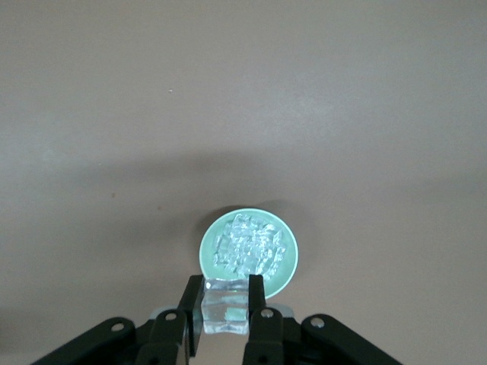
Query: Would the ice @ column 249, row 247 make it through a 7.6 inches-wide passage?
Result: yes
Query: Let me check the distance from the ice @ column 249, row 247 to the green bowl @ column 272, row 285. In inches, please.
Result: 2.5 inches
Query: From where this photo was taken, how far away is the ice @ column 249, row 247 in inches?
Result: 16.8 inches
